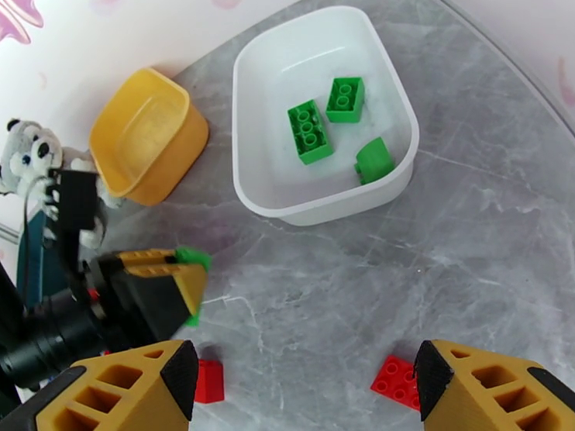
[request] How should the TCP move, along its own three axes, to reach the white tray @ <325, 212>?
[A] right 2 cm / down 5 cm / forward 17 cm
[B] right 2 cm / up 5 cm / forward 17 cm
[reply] [A] right 2 cm / down 5 cm / forward 17 cm
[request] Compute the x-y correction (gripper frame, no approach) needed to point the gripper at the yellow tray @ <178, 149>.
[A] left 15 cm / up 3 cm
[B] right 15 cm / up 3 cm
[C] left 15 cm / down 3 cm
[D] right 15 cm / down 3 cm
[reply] [C] left 15 cm / down 3 cm
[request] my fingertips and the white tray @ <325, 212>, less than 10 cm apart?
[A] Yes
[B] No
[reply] [B] No
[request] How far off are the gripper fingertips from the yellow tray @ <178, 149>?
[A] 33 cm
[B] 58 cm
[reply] [A] 33 cm
